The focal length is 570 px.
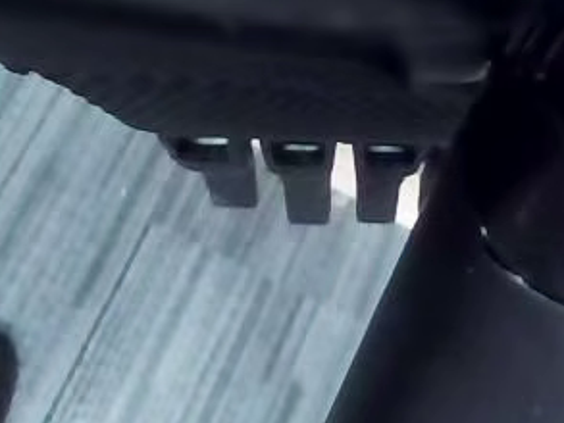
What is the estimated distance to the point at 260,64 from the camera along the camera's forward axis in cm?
6.1

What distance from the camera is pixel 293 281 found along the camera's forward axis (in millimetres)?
602

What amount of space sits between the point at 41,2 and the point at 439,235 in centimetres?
3.8

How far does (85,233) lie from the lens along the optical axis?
0.581 m

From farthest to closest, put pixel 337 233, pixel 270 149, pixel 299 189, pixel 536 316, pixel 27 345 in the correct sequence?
pixel 337 233, pixel 27 345, pixel 299 189, pixel 270 149, pixel 536 316

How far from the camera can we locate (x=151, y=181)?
0.602 meters

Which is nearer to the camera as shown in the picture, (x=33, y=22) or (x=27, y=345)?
(x=33, y=22)

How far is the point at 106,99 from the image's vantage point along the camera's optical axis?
7.8cm

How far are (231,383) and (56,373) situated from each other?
0.497 feet

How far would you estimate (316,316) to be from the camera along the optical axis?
0.598 m

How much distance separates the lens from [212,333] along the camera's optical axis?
57.7 cm

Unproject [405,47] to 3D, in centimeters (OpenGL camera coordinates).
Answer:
(1.1, 1.5, -5.4)

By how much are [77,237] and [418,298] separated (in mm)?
560

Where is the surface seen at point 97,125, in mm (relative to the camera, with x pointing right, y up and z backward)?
(-168, 76, -606)

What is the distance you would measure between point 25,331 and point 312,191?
0.477 m

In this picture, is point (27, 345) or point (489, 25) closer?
point (489, 25)

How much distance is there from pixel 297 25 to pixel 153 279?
1.802 ft

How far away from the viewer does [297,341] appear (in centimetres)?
58.8

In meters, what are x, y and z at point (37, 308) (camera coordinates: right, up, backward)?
(-0.214, -0.090, -0.560)

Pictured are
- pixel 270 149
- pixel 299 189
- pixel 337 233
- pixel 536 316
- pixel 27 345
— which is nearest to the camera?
pixel 536 316

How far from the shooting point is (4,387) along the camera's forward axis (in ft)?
1.728

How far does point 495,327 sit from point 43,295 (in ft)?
1.861

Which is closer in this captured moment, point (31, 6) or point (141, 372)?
point (31, 6)
